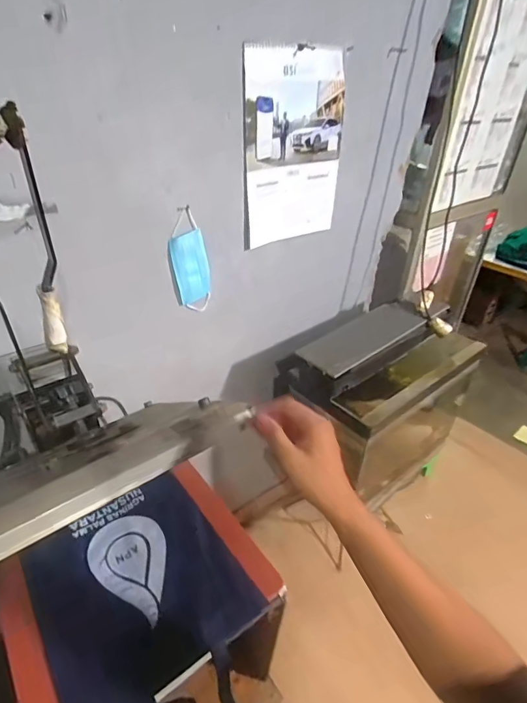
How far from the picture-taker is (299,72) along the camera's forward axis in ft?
3.218

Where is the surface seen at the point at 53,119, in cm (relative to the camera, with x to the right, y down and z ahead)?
(-37.6, -40.9, 71.5)

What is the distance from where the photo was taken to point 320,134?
1086mm

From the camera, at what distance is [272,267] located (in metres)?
1.658

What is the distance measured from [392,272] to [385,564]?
1411 millimetres

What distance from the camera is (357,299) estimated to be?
158.3 centimetres

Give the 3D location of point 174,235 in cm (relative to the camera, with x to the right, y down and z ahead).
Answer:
(-20.9, -26.6, 93.1)

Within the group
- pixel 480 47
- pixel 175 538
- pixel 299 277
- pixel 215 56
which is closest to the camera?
pixel 175 538

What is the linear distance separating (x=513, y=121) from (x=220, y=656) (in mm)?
1852

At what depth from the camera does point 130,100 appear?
2.565 ft

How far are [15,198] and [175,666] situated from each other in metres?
0.819

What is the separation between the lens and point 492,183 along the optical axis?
1698 mm

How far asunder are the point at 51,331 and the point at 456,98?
1.390 metres

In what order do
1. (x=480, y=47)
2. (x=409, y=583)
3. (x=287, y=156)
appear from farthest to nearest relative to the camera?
1. (x=480, y=47)
2. (x=287, y=156)
3. (x=409, y=583)

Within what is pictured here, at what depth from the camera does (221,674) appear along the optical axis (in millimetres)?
545

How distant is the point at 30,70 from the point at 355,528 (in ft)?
2.775

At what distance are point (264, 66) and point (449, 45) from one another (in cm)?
63.1

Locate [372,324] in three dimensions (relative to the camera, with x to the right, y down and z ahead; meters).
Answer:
(0.392, -0.095, 1.487)

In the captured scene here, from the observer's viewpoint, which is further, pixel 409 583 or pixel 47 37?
pixel 47 37

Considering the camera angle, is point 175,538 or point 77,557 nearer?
point 77,557

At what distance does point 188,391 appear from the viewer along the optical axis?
1.064 m

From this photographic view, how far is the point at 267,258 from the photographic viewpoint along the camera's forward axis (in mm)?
1643

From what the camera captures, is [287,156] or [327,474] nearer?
[327,474]
